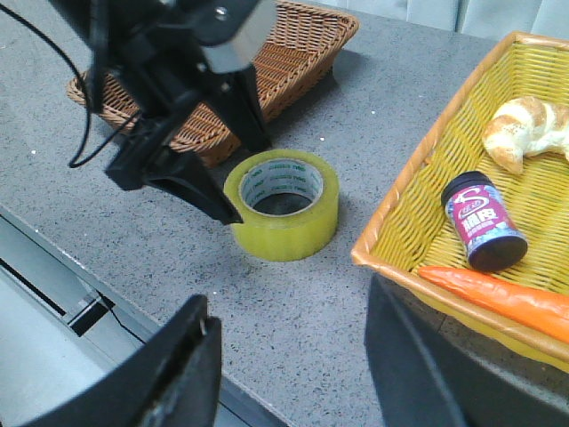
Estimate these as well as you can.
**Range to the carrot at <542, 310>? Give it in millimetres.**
Looks like 314 millimetres.

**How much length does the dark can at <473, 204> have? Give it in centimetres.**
Around 8.6 centimetres, longest side.

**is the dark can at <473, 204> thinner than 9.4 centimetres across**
Yes.

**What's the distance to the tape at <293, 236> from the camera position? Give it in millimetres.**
Close to 389 millimetres.

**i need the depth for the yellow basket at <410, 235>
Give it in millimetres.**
Estimated at 381 millimetres.

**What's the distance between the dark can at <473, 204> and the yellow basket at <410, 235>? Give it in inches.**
~2.3 inches

